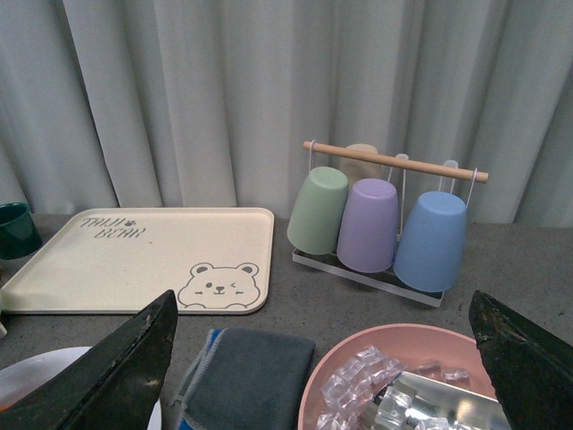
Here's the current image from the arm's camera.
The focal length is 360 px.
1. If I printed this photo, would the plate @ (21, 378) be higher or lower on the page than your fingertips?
lower
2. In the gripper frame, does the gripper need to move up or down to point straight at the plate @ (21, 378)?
down
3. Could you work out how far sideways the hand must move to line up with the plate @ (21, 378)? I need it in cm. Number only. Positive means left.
29.9
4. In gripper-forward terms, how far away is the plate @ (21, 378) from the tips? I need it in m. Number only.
0.170
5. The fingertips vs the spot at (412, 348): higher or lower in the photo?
higher
